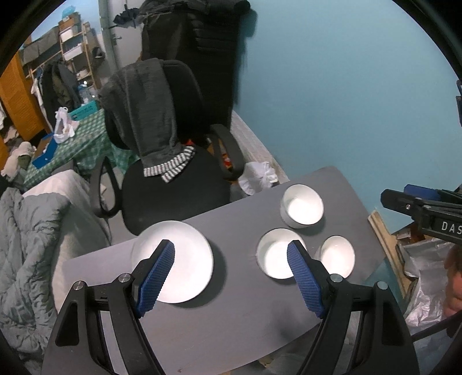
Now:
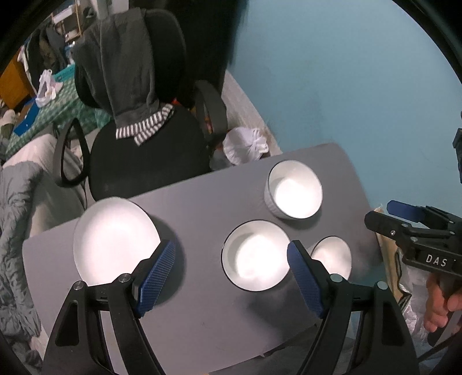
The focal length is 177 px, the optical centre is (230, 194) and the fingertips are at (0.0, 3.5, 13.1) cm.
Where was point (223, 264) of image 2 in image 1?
[260, 267]
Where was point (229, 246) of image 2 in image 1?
[259, 252]
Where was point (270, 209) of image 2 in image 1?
[285, 222]
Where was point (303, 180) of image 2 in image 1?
[308, 197]
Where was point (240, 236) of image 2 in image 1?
[266, 244]
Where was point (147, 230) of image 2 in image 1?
[201, 249]
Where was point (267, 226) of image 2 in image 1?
[285, 234]
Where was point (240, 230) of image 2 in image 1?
[265, 238]
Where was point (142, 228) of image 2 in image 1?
[195, 245]
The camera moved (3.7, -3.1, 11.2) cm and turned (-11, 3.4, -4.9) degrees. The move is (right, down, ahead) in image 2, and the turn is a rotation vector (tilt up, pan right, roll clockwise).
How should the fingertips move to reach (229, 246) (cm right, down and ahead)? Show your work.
Match in image 1: (259, 252)
Lens distortion: small
Corrected for the turn = (259, 252) rotated by (11, -3.4, 4.9) degrees = (244, 218)
Parallax in y = 218 - 246 = -28 px
Pixels from centre = 218 - 194 = 24 px
Depth = (focal length * move down - pixels from centre * move ahead) / parallax = (177 * (-3.1) - 24 * 11.2) / (-28) = (-548.7 - 268.8) / (-28) = -817.5 / (-28) = 29.2 cm
Right of the camera ~ -0.1 cm
Down from the camera ~ 8.8 cm
Offset = (right, down, depth) - fingertips = (-0.1, 8.8, 29.2) - (0.0, 3.5, 13.1) = (-0.1, 5.3, 16.1) cm
Is that point where the fingertips would close? no
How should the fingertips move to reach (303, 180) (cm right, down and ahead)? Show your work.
Match in image 1: (308, 197)
Lens distortion: too large to triangulate
Depth by eye ~ 33.6 cm
Right of the camera ~ 14.8 cm
Down from the camera ~ -2.9 cm
Offset = (right, down, depth) - fingertips = (14.8, -2.9, 33.6) - (0.0, 3.5, 13.1) = (14.8, -6.4, 20.5) cm
Is that point where the fingertips would close? no
